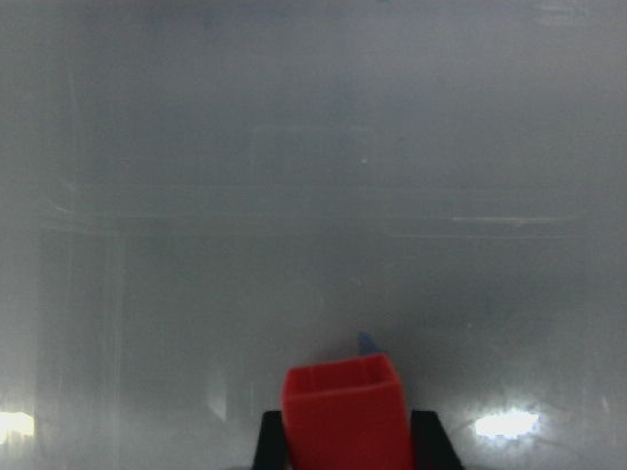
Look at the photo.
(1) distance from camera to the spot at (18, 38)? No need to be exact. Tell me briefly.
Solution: 170 mm or so.
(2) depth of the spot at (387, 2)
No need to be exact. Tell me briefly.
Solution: Estimated at 169 mm.
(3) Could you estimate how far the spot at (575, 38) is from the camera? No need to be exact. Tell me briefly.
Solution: 168 mm or so.
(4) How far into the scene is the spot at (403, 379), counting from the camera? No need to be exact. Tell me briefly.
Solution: Roughly 170 mm.
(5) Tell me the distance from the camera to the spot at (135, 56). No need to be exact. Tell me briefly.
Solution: 169 mm from the camera.
